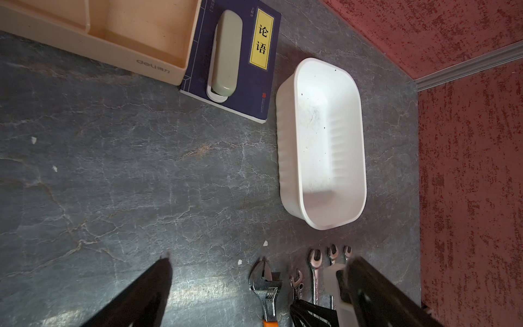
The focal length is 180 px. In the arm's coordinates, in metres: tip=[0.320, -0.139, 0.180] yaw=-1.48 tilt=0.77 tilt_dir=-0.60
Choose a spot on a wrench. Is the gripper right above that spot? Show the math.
Wrench: at (315, 256)
Going straight down, the gripper lands at: (190, 215)
Gap right in the picture ≈ 0.229 m
Gap up in the picture ≈ -0.091 m
Picture right, in the arm's axes = (cos(yaw), sin(yaw)) = (cos(-1.48), sin(-1.48)) = (0.091, -0.996)
Picture up, in the arm's axes = (-sin(yaw), cos(yaw)) = (0.996, 0.091)
Move = gap right × picture right + gap up × picture up = 0.229 × (0.091, -0.996) + (-0.091) × (0.996, 0.091) = (-0.070, -0.236) m
Target = tip + move = (0.320, -0.139) + (-0.070, -0.236) = (0.250, -0.375) m
Length of the move = √((-0.070)² + (-0.236)²) = 0.246 m
Lined up (within 0.02 m)? 0.246 ≥ 0.02, so no
